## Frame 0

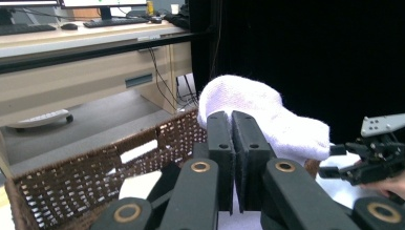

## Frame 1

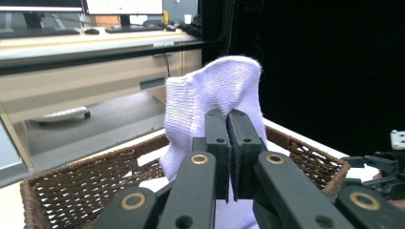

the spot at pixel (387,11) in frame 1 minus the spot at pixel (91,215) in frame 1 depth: 0.5 m
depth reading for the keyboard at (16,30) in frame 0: 1.3 m
